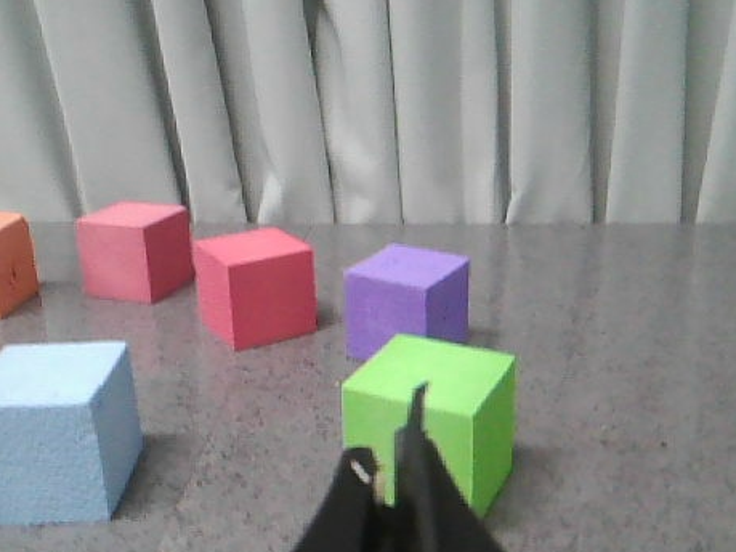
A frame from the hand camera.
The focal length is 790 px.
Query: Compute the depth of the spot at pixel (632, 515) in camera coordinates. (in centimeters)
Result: 34.8 centimeters
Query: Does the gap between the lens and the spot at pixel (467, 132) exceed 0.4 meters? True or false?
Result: true
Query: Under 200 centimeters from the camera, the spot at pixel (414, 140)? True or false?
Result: true
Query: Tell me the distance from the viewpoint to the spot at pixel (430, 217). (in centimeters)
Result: 79.9 centimeters
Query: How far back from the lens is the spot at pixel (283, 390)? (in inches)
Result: 18.4 inches
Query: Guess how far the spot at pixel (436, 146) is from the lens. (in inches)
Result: 30.3 inches
